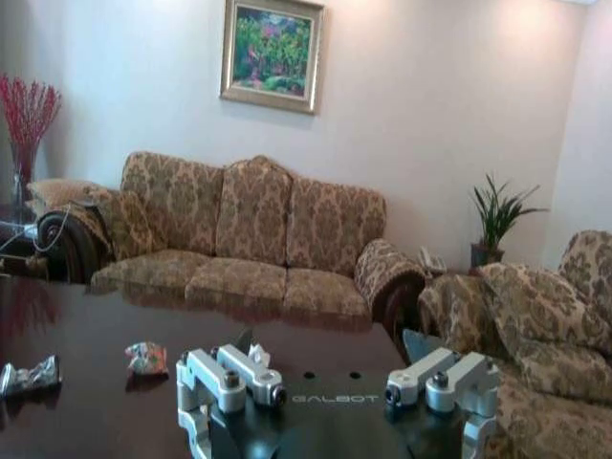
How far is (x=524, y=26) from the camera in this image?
268.3cm

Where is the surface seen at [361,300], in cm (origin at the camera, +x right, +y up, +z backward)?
(33.2, -31.4, -194.4)

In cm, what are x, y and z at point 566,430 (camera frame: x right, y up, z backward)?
(89.1, -51.2, -106.5)

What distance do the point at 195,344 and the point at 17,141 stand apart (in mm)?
2441

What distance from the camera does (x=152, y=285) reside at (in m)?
1.797

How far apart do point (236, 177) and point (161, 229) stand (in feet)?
2.110

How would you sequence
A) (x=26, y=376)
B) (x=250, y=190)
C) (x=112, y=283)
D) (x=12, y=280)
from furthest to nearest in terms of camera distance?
(x=250, y=190) > (x=112, y=283) > (x=12, y=280) > (x=26, y=376)

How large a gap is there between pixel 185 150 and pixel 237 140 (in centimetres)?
45.0

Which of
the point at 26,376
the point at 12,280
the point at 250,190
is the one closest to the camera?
the point at 26,376

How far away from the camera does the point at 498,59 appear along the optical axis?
2.699 meters

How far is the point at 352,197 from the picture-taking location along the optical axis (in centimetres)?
247.5

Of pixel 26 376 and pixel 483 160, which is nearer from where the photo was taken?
pixel 26 376

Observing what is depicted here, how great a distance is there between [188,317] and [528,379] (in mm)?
1431

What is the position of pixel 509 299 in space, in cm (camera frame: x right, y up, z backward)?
(96.6, -24.0, -148.6)

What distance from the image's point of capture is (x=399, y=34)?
2652 mm

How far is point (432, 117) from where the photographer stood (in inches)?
107.18

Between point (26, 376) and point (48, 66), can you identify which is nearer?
point (26, 376)

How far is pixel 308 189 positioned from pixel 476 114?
1601 mm

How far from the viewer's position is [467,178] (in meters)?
2.780

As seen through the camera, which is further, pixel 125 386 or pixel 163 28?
pixel 163 28

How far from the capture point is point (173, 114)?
2649mm

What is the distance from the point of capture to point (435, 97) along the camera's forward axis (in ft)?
8.888

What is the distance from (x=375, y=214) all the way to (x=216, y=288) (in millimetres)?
1302
